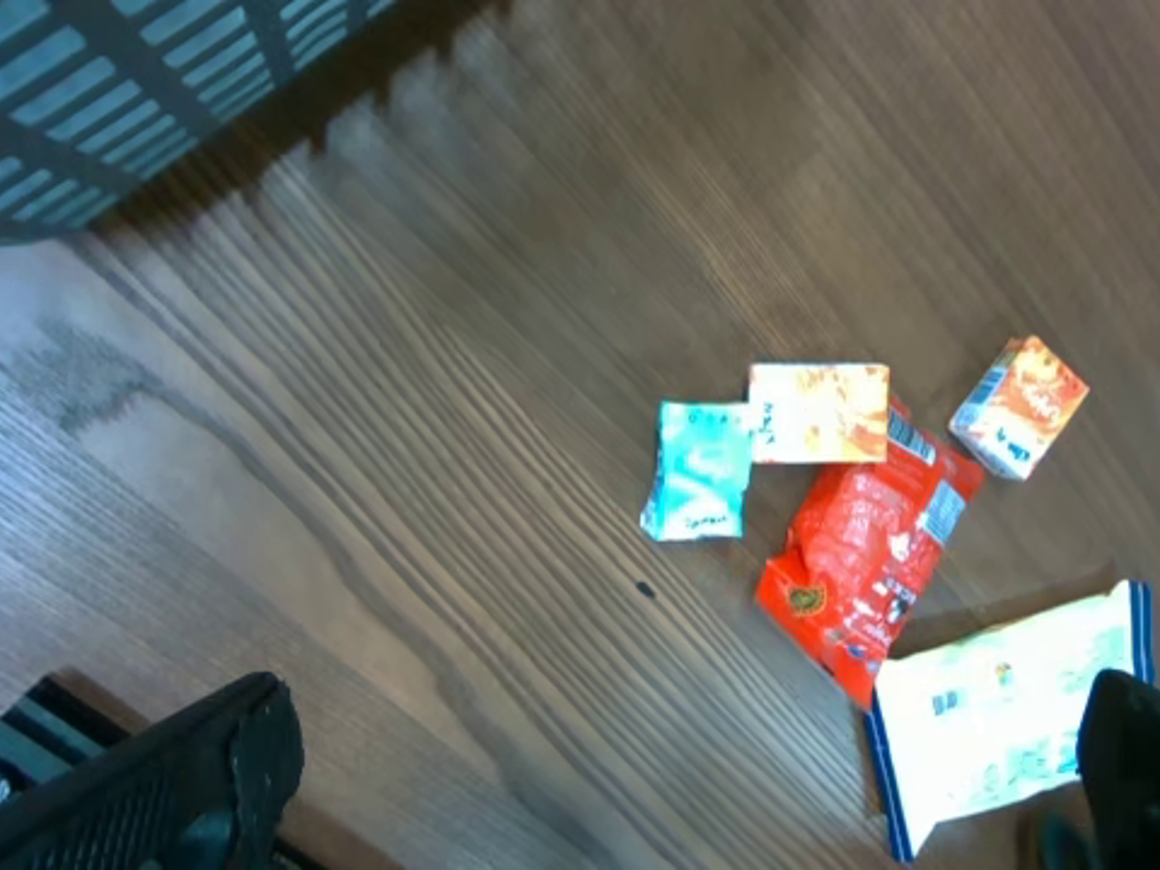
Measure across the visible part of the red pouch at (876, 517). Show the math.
Physical size ≈ 13.8 cm
Opposite edges: (808, 654), (919, 434)
Size in pixels = sqrt((919 - 808)^2 + (654 - 434)^2) = 246 px
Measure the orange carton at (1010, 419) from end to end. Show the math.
Physical size ≈ 7.6 cm
Opposite edges: (979, 461), (1056, 358)
Size in pixels = sqrt((1056 - 979)^2 + (461 - 358)^2) = 129 px
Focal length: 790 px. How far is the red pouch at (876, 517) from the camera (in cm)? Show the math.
Depth = focal length * physical size / size in pixels = 790 * 13.8 / 246 = 44.3 cm
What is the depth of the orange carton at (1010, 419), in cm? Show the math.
Depth = focal length * physical size / size in pixels = 790 * 7.6 / 129 = 46.5 cm
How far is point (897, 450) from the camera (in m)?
0.437
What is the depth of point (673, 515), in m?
0.395
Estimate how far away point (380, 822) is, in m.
0.401
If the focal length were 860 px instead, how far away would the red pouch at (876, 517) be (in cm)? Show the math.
Depth = focal length * physical size / size in pixels = 860 * 13.8 / 246 = 48.2 cm
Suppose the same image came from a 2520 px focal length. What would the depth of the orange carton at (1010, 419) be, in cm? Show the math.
Depth = focal length * physical size / size in pixels = 2520 * 7.6 / 129 = 148.5 cm
